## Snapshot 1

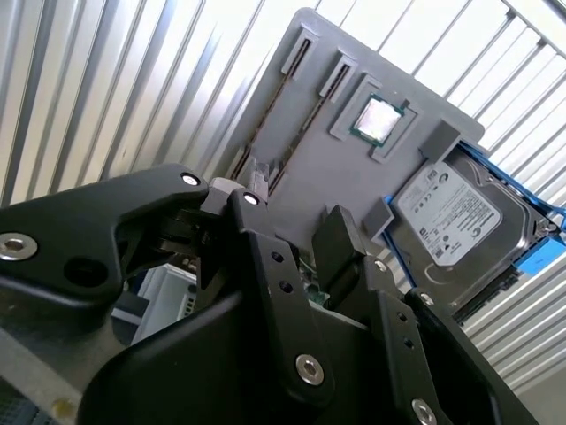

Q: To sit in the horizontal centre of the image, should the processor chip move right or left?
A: left
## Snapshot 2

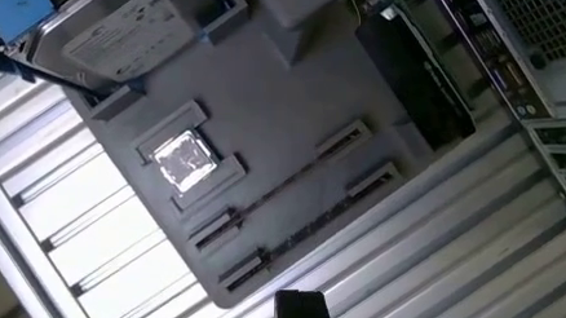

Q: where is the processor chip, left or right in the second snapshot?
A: left
